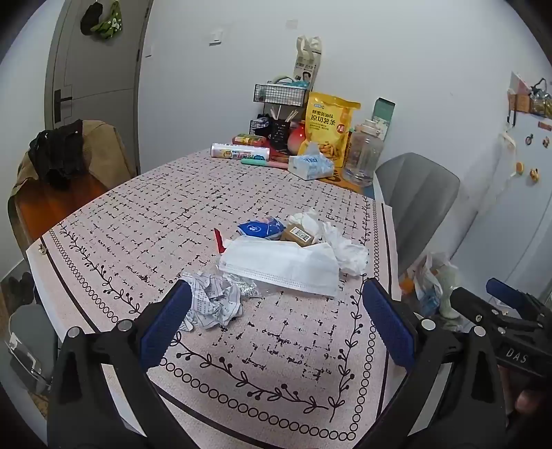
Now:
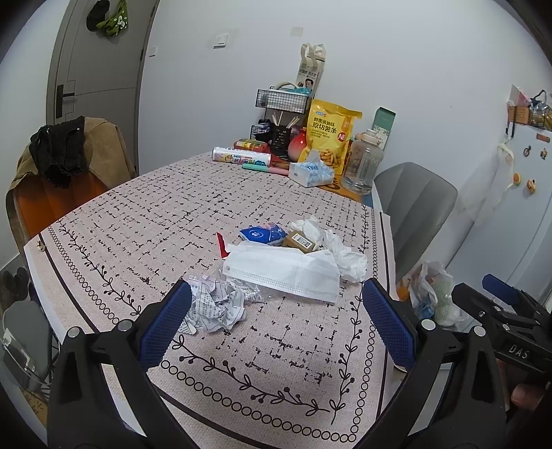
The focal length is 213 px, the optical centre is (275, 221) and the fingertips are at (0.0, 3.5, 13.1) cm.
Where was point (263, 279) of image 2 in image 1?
[260, 274]
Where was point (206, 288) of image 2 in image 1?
[201, 284]
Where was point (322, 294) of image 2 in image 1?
[321, 288]
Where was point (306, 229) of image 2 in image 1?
[305, 222]
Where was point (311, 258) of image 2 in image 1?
[308, 252]
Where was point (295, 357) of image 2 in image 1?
[293, 353]
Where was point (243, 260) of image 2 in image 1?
[239, 255]
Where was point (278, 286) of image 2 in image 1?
[275, 281]
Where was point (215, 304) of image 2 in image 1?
[210, 300]
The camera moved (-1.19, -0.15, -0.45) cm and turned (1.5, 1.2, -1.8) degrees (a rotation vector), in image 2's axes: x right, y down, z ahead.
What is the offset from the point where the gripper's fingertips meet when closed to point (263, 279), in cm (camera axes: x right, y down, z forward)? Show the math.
Same point in image 1: (260, 274)
Lens distortion: small
With the camera's turn undone = (260, 274) rotated by (-1.5, -1.2, 1.8) degrees = (254, 279)
Parallax in x = 254 - 263 = -9 px, too small to triangulate
Estimated depth ≈ 26.1 cm
Right of the camera ≈ -1.5 cm
Down from the camera ≈ 7.3 cm
From the fingertips = (right, down, depth) - fingertips = (-1.5, 7.3, 26.1) - (0.0, 3.5, 13.1) = (-1.5, 3.8, 13.0) cm
If I closed now, would that point be between the fingertips? no
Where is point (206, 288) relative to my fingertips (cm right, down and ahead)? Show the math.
Same point in image 1: (201, 284)
Lens distortion: too large to triangulate
Estimated depth ≈ 20.2 cm
Right of the camera ≈ -7.0 cm
Down from the camera ≈ 6.9 cm
From the fingertips = (right, down, depth) - fingertips = (-7.0, 6.9, 20.2) - (0.0, 3.5, 13.1) = (-7.0, 3.4, 7.1) cm
If I closed now, would that point be between the fingertips? no
